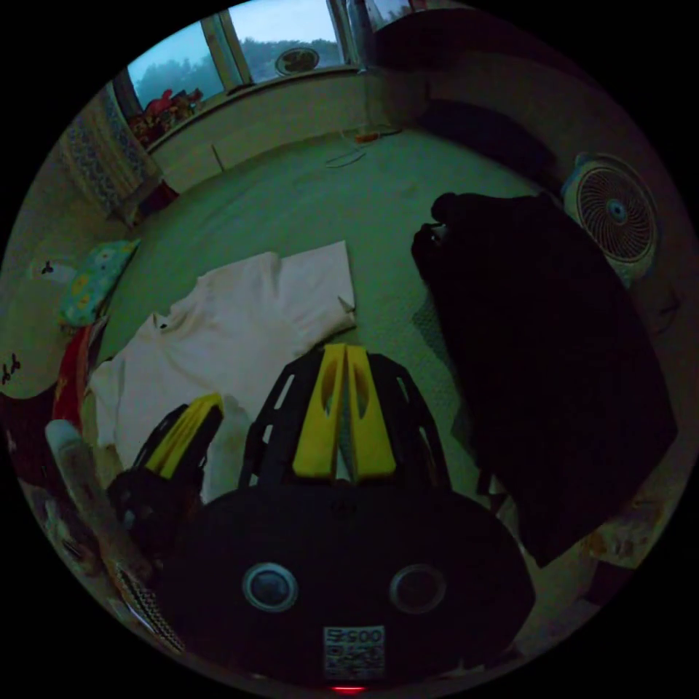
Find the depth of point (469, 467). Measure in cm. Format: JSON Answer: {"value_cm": 25.5}
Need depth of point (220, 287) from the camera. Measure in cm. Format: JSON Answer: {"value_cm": 43.2}
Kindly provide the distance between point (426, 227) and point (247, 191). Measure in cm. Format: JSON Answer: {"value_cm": 88.6}
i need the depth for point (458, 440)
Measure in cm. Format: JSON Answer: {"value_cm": 27.0}
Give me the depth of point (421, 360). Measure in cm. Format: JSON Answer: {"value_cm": 31.5}
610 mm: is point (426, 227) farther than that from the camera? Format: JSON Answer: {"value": false}
